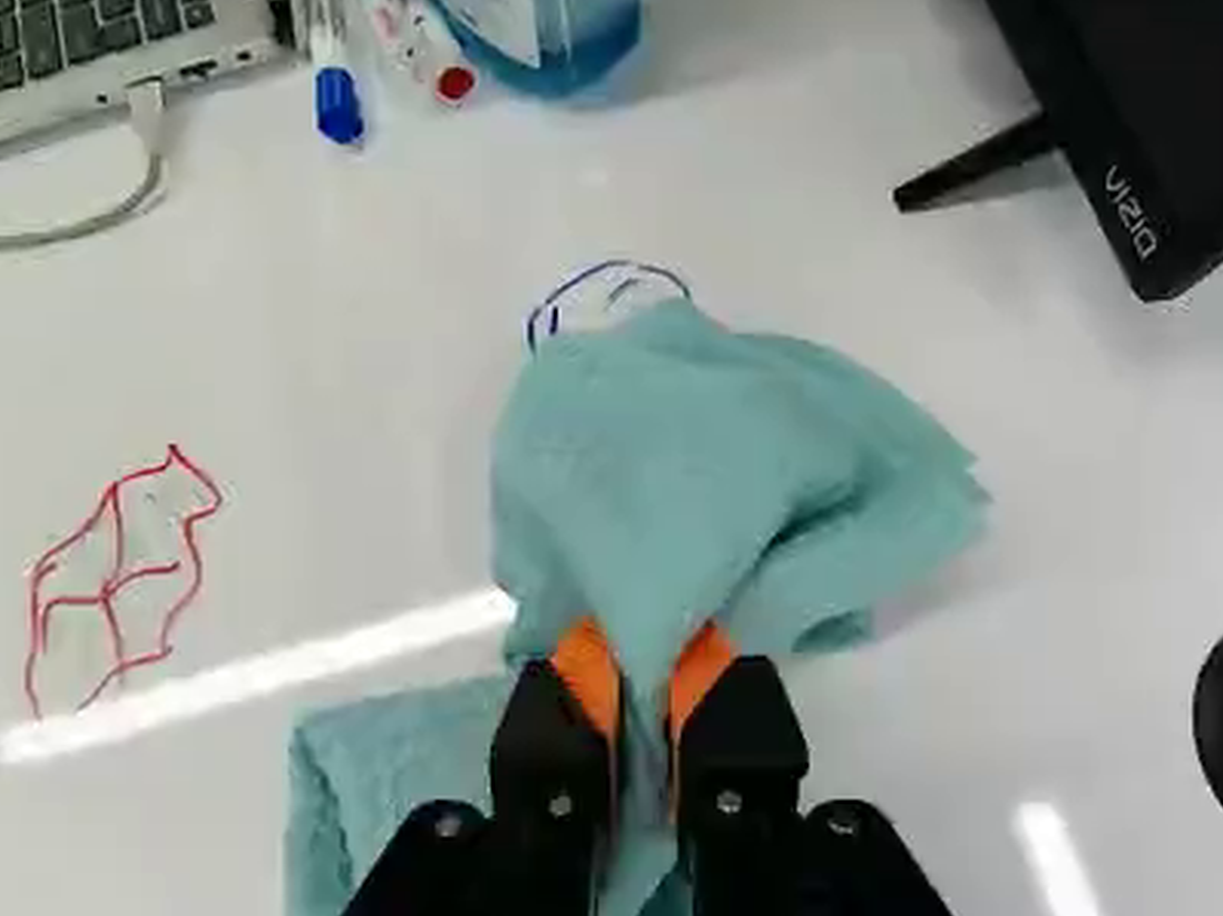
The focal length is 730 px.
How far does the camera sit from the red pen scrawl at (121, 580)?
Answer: about 27.3 centimetres
